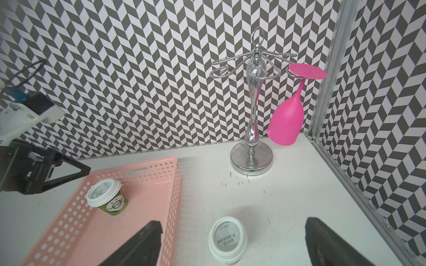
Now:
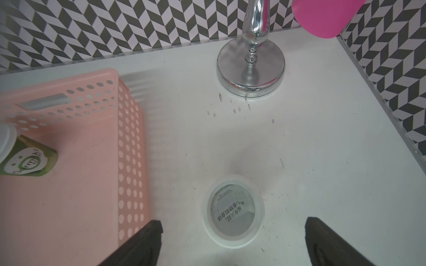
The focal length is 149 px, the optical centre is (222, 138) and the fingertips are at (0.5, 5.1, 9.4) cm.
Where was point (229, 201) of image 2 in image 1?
[226, 233]
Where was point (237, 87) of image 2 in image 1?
[241, 169]
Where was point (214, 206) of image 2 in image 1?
[216, 233]
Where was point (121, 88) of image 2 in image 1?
[176, 166]
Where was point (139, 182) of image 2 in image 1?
[173, 223]
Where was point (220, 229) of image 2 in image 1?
[218, 246]
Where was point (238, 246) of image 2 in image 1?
[229, 260]
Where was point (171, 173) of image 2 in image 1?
[192, 221]
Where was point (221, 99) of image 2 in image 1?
[231, 176]
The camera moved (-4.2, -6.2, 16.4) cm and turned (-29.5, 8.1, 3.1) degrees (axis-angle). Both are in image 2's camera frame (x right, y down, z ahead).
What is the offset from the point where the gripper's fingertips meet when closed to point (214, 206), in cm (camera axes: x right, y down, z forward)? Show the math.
In image 1: (216, 233)
Lens distortion: small, but non-square pixels can throw off triangulation
Estimated depth ≈ 17.1 cm
Right of the camera ≈ -0.9 cm
Down from the camera ≈ 7.3 cm
From the fingertips = (right, down, depth) - fingertips = (-0.9, 7.3, 17.1) - (0.5, 5.1, 9.4) = (-1.4, 2.2, 7.7) cm
Would closing now pinch that exact spot? no
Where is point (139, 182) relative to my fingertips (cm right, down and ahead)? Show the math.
In image 1: (173, 223)
Lens distortion: small, but non-square pixels can throw off triangulation
Estimated depth ≈ 21.5 cm
Right of the camera ≈ -12.1 cm
Down from the camera ≈ 6.0 cm
From the fingertips = (right, down, depth) - fingertips = (-12.1, 6.0, 21.5) - (0.5, 5.1, 9.4) = (-12.6, 0.9, 12.1) cm
Would closing now pinch that exact spot? no
